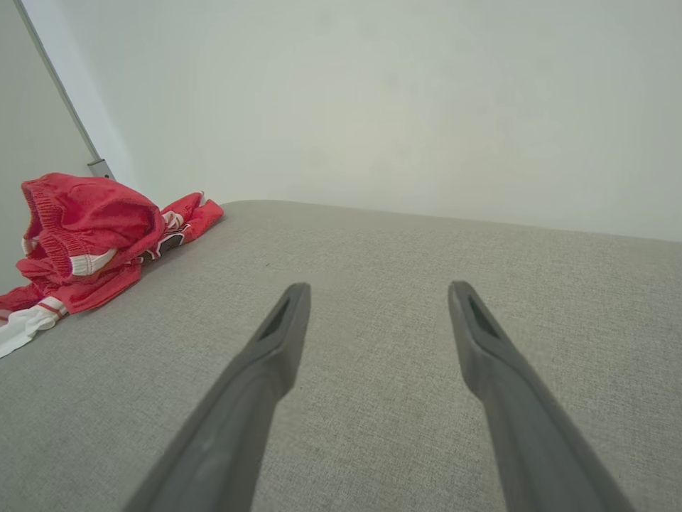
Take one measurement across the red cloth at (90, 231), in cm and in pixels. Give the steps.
Real span ≈ 13.7 cm
Edge pixels: (66, 308), (107, 178)
Apparent span = √((107 - 66)² + (308 - 178)²) = 136 px
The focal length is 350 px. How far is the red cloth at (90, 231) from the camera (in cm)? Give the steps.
Depth = focal length × real span / apparent span = 350 × 13.7 / 136 = 35.3 cm
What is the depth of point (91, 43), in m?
0.760
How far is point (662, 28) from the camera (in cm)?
35.9
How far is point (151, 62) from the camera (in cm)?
71.0
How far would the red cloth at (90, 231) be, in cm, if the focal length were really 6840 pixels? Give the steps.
Depth = focal length × real span / apparent span = 6840 × 13.7 / 136 = 689.0 cm
